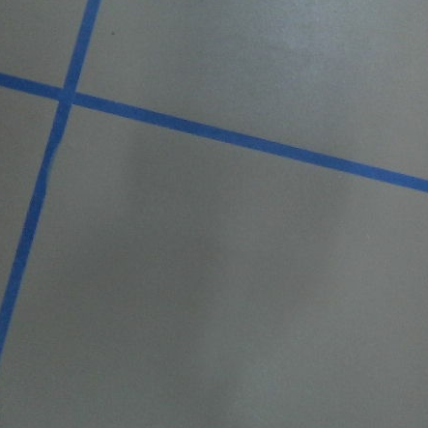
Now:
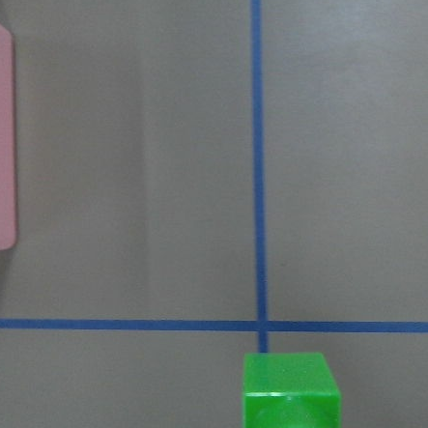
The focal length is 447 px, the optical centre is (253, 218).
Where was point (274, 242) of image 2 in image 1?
[110, 5]
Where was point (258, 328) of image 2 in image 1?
[60, 96]
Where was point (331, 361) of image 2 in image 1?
[138, 157]
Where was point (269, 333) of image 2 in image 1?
[73, 107]
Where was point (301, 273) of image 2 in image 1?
[131, 49]
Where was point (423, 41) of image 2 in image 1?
out of view
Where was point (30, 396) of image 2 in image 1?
out of view
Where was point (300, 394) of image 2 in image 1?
out of view
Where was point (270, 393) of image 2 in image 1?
out of view
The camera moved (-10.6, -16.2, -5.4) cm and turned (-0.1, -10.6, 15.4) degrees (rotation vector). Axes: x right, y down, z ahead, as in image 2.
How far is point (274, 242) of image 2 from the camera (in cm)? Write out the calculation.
Same point in image 1: (110, 5)
Lens distortion: small
Corrected for the turn = (110, 5) rotated by (0.1, 10.6, -15.4) degrees = (148, 47)
Shift in y = 47 - 242 = -195 px
Pixels from centre = 47 - 218 = -171 px
Depth = (focal length * move down - pixels from centre * move ahead) / shift = (447 * (-16.2) - (-171) * (-5.4)) / (-195) = (-7241.4 - 923.4) / (-195) = -8164.8 / (-195) = 41.9 cm
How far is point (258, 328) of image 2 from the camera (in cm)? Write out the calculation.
Same point in image 1: (60, 96)
Lens distortion: small
Corrected for the turn = (60, 96) rotated by (0.1, 10.6, -15.4) degrees = (128, 145)
Shift in y = 145 - 328 = -183 px
Pixels from centre = 145 - 218 = -73 px
Depth = (focal length * move down - pixels from centre * move ahead) / shift = (447 * (-16.2) - (-73) * (-5.4)) / (-183) = (-7241.4 - 394.2) / (-183) = -7635.6 / (-183) = 41.7 cm
